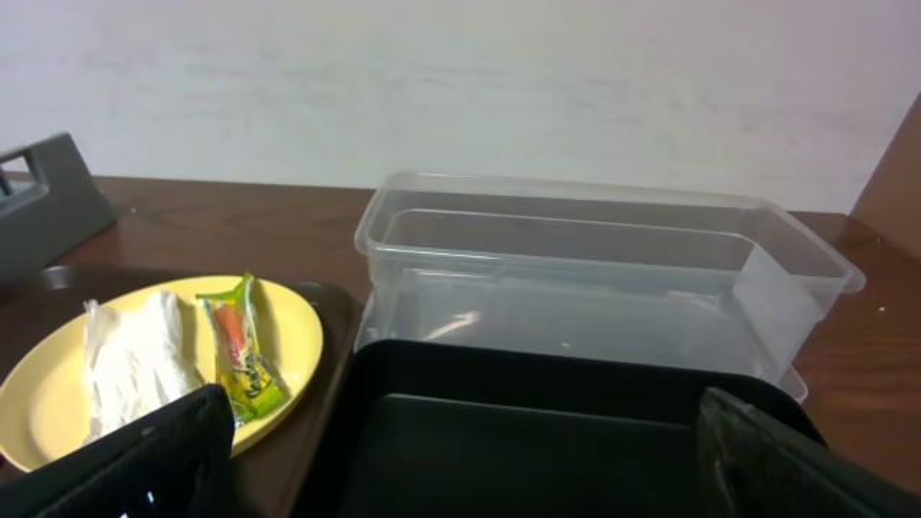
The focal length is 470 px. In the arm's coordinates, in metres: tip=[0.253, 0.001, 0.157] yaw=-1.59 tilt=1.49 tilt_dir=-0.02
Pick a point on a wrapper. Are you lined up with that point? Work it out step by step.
Wrapper: pixel (236, 359)
Spot straight below the gripper: below the image
Offset right in the image: about -0.151 m
Offset up in the image: about 0.182 m
Image right, in the arm's axes = (cos(yaw), sin(yaw)) = (cos(-1.59), sin(-1.59)) = (-0.019, -1.000)
Image up, in the arm's axes = (-sin(yaw), cos(yaw)) = (1.000, -0.019)
Move = offset right * image right + offset up * image up = -0.151 * (-0.019, -1.000) + 0.182 * (1.000, -0.019) = (0.185, 0.148) m
Target = tip + move = (0.253, 0.001) + (0.185, 0.148) = (0.438, 0.149) m
Length of the move = sqrt(0.185^2 + 0.148^2) = 0.237 m
Lined up (within 0.02 m)? 0.237 >= 0.02, so no
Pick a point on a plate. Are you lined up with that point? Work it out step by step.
Plate: pixel (288, 331)
Spot straight below the gripper: below the image
Offset right in the image: about -0.124 m
Offset up in the image: about 0.213 m
Image right, in the arm's axes = (cos(yaw), sin(yaw)) = (cos(-1.59), sin(-1.59)) = (-0.019, -1.000)
Image up, in the arm's axes = (-sin(yaw), cos(yaw)) = (1.000, -0.019)
Move = offset right * image right + offset up * image up = -0.124 * (-0.019, -1.000) + 0.213 * (1.000, -0.019) = (0.215, 0.120) m
Target = tip + move = (0.253, 0.001) + (0.215, 0.120) = (0.468, 0.121) m
Length of the move = sqrt(0.215^2 + 0.120^2) = 0.246 m
Lined up (within 0.02 m)? 0.246 >= 0.02, so no
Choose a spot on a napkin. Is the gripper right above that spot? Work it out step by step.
Napkin: pixel (130, 366)
Spot straight below the gripper: below the image
Offset right in the image: about -0.211 m
Offset up in the image: about 0.164 m
Image right, in the arm's axes = (cos(yaw), sin(yaw)) = (cos(-1.59), sin(-1.59)) = (-0.019, -1.000)
Image up, in the arm's axes = (-sin(yaw), cos(yaw)) = (1.000, -0.019)
Move = offset right * image right + offset up * image up = -0.211 * (-0.019, -1.000) + 0.164 * (1.000, -0.019) = (0.168, 0.208) m
Target = tip + move = (0.253, 0.001) + (0.168, 0.208) = (0.421, 0.209) m
Length of the move = sqrt(0.168^2 + 0.208^2) = 0.267 m
Lined up (within 0.02 m)? 0.267 >= 0.02, so no
